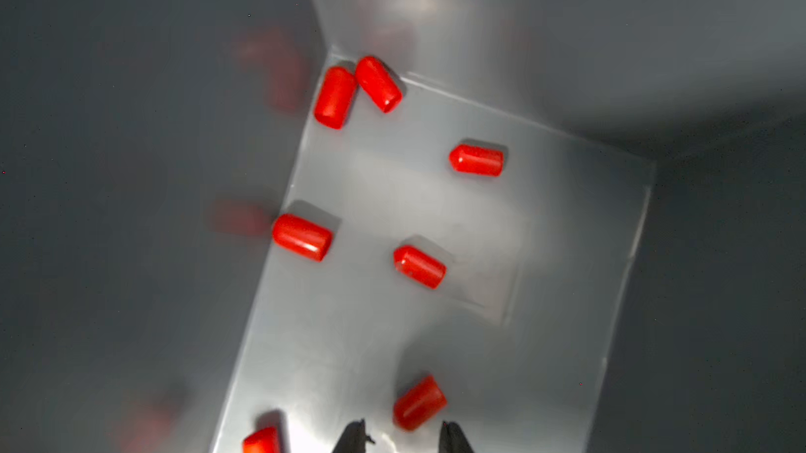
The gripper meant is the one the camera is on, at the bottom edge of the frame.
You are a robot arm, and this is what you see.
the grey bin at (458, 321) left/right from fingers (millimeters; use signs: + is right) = 18
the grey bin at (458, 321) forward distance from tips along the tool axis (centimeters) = 3.3
